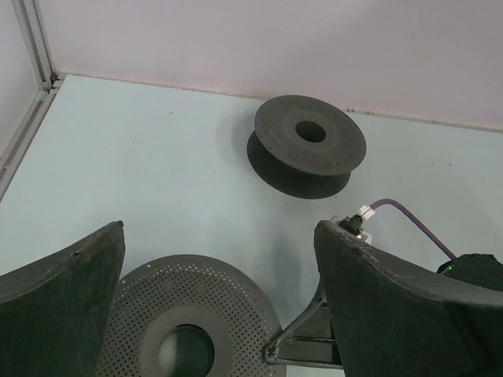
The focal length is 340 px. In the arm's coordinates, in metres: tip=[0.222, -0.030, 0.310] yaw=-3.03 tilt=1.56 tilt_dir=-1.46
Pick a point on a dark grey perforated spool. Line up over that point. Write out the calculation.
Dark grey perforated spool: at (184, 285)
Where the gripper would land: (187, 364)
Offset right in the picture ~ -0.010 m
Offset up in the picture ~ 0.079 m
Picture right, in the arm's axes = (cos(yaw), sin(yaw)) = (cos(-3.03), sin(-3.03)) = (-0.994, -0.111)
Picture up, in the arm's axes = (-sin(yaw), cos(yaw)) = (0.111, -0.994)
Move = offset right * picture right + offset up * picture up = -0.010 * (-0.994, -0.111) + 0.079 * (0.111, -0.994) = (0.019, -0.077) m
New position = tip + move = (0.222, -0.030) + (0.019, -0.077) = (0.241, -0.107) m
Length of the move = sqrt(0.019**2 + (-0.077)**2) = 0.079 m
Lined up already (within 0.02 m)? 0.079 >= 0.02, so no
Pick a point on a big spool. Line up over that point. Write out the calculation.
Big spool: at (305, 147)
Where the gripper would land: (187, 364)
Offset right in the picture ~ 0.170 m
Offset up in the picture ~ 0.327 m
Picture right, in the arm's axes = (cos(yaw), sin(yaw)) = (cos(-3.03), sin(-3.03)) = (-0.994, -0.111)
Picture up, in the arm's axes = (-sin(yaw), cos(yaw)) = (0.111, -0.994)
Move = offset right * picture right + offset up * picture up = 0.170 * (-0.994, -0.111) + 0.327 * (0.111, -0.994) = (-0.133, -0.344) m
New position = tip + move = (0.222, -0.030) + (-0.133, -0.344) = (0.089, -0.374) m
Length of the move = sqrt((-0.133)**2 + (-0.344)**2) = 0.369 m
Lined up already (within 0.02 m)? 0.369 >= 0.02, so no
